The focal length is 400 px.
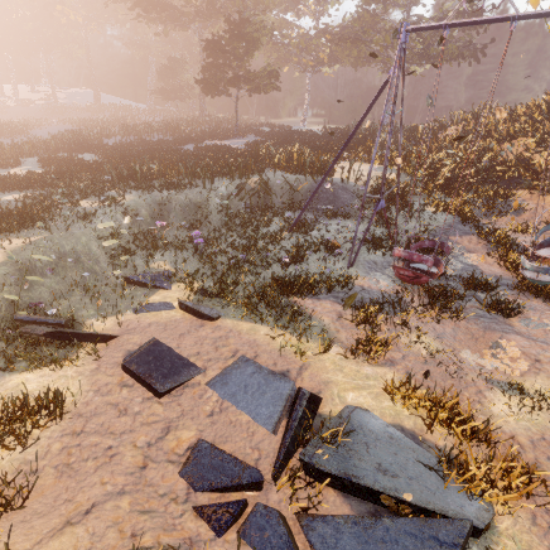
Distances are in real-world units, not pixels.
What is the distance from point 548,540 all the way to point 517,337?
16.6 ft

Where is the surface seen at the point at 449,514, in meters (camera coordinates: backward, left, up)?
(-4.98, -2.09, -2.90)

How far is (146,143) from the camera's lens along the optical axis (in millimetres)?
30910

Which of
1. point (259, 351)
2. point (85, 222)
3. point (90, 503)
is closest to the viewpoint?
point (90, 503)

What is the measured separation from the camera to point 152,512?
4838 millimetres

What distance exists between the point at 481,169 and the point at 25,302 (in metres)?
20.4

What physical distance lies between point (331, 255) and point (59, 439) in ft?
31.1

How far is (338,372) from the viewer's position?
7.70 meters

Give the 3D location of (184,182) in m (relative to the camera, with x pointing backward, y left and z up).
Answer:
(-17.09, 3.91, 3.92)

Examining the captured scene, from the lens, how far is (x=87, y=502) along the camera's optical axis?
15.7 ft

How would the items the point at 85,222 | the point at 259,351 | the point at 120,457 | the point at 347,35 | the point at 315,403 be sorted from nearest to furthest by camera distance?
the point at 120,457 → the point at 315,403 → the point at 259,351 → the point at 85,222 → the point at 347,35

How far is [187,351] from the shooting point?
26.8 feet

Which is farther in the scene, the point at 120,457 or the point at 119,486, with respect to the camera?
the point at 120,457

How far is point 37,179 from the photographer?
17.8m

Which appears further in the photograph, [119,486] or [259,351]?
[259,351]

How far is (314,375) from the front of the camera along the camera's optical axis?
7.60m

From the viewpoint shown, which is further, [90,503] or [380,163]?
[380,163]

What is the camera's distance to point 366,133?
32.9 metres

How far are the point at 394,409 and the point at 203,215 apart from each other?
37.5ft

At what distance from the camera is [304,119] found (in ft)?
188

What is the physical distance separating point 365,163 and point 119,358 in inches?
751

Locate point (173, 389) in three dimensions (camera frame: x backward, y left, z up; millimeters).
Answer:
(-7026, 1845, -2058)

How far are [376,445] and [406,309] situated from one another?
15.4 ft
